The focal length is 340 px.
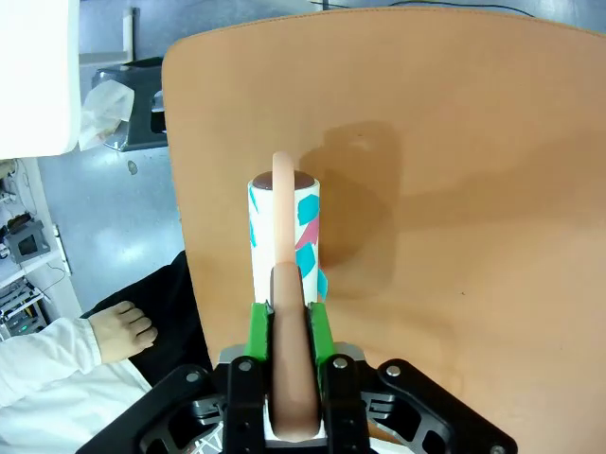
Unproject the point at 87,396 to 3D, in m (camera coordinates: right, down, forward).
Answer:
(-0.367, 0.278, 0.454)

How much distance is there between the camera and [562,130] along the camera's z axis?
0.17m

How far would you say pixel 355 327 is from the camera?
11.85 inches

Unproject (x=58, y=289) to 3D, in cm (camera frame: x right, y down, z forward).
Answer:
(-252.6, 58.0, 286.4)

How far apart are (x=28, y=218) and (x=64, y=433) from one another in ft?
10.75

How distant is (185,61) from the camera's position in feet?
0.92

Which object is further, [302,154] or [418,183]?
[302,154]

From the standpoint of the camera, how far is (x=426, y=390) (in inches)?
3.67

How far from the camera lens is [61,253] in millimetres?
2518

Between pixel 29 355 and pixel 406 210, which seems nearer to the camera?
pixel 406 210

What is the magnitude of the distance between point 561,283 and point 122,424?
270 millimetres

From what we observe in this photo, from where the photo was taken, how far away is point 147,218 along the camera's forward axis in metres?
1.68

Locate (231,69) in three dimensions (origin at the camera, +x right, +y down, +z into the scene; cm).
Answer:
(-6.1, -13.9, 26.2)

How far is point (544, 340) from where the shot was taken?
218 millimetres

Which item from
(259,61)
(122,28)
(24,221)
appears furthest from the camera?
(24,221)

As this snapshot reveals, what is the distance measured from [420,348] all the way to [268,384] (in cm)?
20.7

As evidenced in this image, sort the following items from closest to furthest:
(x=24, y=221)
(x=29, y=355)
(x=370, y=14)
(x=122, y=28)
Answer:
(x=370, y=14), (x=29, y=355), (x=122, y=28), (x=24, y=221)

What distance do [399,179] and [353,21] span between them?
0.385 ft

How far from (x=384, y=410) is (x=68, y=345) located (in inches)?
20.91

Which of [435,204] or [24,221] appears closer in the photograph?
[435,204]

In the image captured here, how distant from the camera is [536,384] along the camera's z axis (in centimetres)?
23.3

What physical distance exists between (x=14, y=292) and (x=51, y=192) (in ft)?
5.50

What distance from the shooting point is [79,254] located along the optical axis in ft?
7.73
